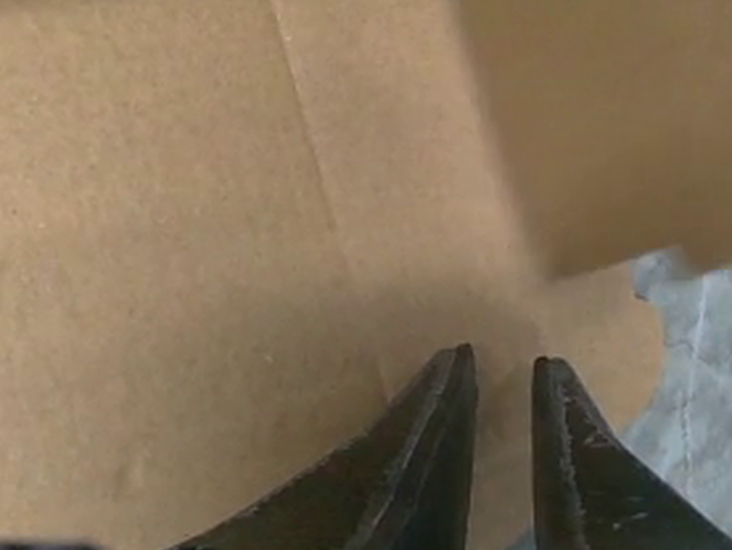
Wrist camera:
- Which is at less depth: pixel x=445, y=458 or pixel x=35, y=196?
- Looks like pixel x=445, y=458.
- What's the distance from my viewpoint to pixel x=109, y=22? (in cm)
- Estimated at 14.3 centimetres.
- how far away is pixel x=244, y=345 from the camera in this shot
(in cm)
- The depth is 14.6 centimetres.
- Report the depth value at pixel x=25, y=159. (in cm)
- Roughly 14.0 centimetres from the viewpoint.
- How far back from the lens is pixel x=442, y=6? (in cm)
- The camera is 15.5 centimetres from pixel x=442, y=6.
- Can you tell how far pixel x=207, y=152 is from the camera? (in cm)
- I'd say 14.5 centimetres.
